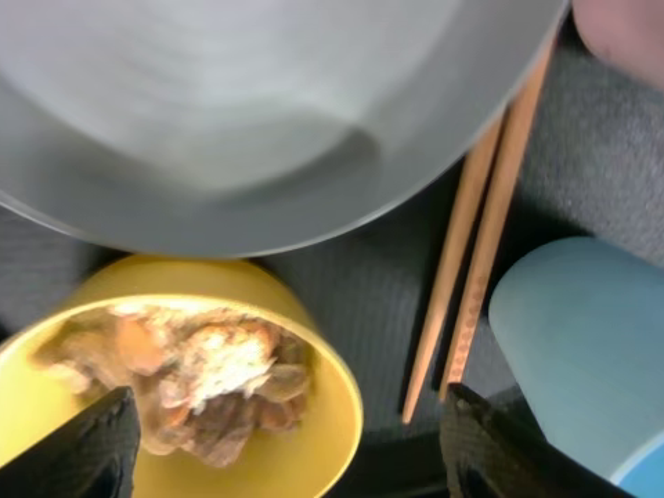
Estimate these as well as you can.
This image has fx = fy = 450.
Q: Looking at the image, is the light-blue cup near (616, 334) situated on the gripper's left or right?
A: Right
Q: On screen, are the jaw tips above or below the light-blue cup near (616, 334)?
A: Below
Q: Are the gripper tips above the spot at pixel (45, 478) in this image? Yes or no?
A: Yes
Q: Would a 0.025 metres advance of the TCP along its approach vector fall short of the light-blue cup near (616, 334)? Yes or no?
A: Yes
